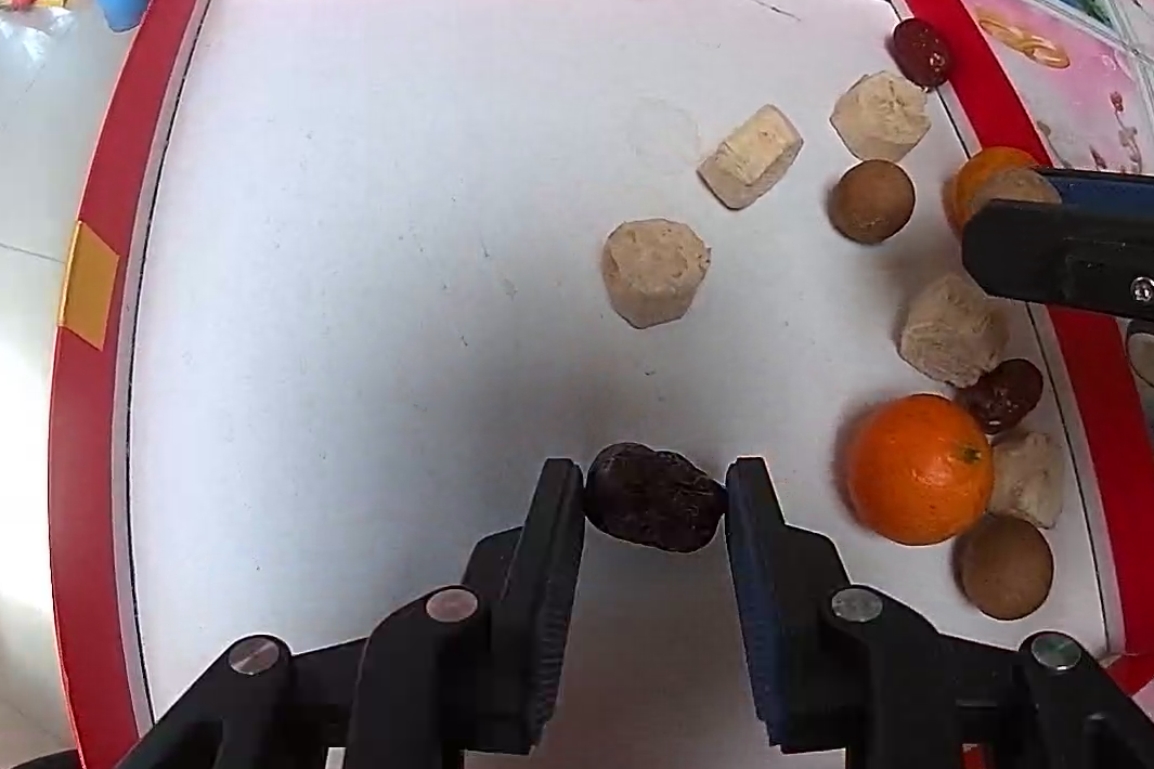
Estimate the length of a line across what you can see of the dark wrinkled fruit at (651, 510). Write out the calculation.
True span ≈ 1.7 cm
Endpoints: (643, 544), (665, 452)
Apparent span = sqrt((665 - 643)^2 + (544 - 452)^2) = 95 px
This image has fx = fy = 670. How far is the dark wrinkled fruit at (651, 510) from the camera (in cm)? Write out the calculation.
Depth = focal length * true span / apparent span = 670 * 1.7 / 95 = 12.0 cm
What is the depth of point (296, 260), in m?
0.143
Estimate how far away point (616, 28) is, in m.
0.194
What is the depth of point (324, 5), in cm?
17.3
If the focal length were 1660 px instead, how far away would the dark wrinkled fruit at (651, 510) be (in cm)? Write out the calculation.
Depth = focal length * true span / apparent span = 1660 * 1.7 / 95 = 29.7 cm
